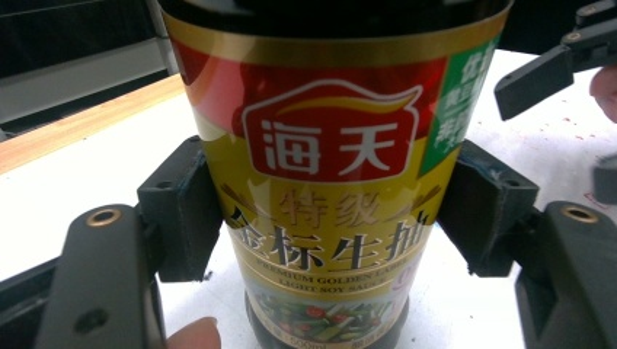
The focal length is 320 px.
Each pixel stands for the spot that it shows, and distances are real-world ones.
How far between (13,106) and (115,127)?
1336mm

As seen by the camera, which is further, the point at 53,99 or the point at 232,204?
the point at 53,99

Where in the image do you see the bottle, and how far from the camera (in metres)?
[328,181], 0.052 metres

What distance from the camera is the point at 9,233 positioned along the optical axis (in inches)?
7.39

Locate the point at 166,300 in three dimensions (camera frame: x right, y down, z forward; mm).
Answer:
(-69, 61, 152)

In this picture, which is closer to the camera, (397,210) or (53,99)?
(397,210)

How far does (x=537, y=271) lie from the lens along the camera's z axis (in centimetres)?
6.7

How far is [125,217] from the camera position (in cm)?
6.7

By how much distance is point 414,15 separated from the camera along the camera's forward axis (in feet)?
0.124

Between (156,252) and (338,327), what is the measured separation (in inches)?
1.94

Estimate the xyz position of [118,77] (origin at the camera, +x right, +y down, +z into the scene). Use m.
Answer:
(-0.881, -0.450, 1.452)

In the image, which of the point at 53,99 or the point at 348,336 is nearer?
the point at 348,336

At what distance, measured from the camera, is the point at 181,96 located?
0.323 meters

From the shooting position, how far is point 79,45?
4.352ft

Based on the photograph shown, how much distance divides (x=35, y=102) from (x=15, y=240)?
1435mm

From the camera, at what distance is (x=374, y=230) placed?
0.202 feet

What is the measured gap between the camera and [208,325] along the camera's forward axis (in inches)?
5.56

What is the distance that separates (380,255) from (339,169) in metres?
0.026
